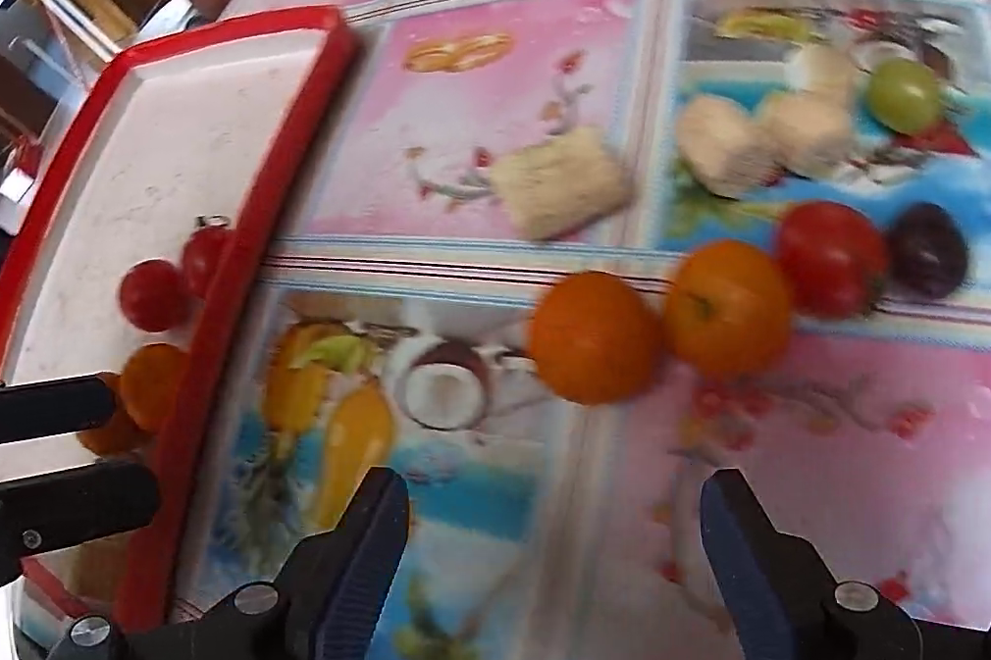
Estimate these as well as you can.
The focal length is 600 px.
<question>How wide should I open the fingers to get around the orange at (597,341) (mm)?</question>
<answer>Around 35 millimetres, I'd say.</answer>
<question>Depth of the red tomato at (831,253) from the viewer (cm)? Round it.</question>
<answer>It's about 14 centimetres away.</answer>
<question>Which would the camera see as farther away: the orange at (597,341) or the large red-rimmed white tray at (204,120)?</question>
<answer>The large red-rimmed white tray is the more distant one.</answer>
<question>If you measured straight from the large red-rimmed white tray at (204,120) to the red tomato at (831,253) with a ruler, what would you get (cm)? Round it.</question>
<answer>They're about 31 centimetres apart.</answer>
